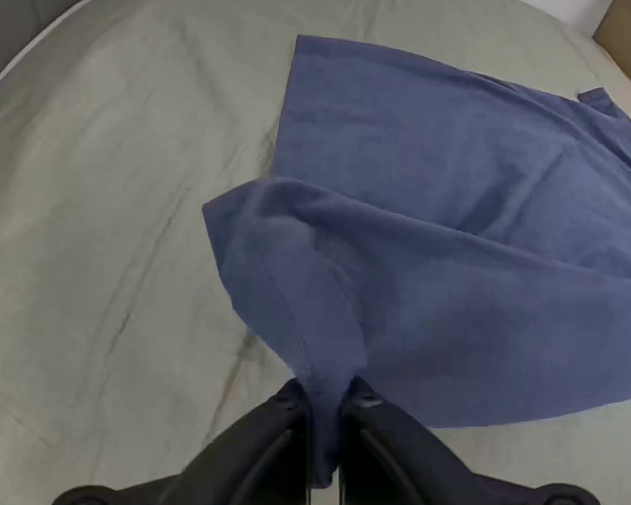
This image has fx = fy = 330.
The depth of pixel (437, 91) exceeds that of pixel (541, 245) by 8.6cm.
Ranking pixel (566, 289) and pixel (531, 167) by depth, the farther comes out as pixel (531, 167).
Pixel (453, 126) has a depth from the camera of 27.6cm.
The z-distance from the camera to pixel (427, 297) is 19.0cm.
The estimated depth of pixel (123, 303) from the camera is 18.1cm.
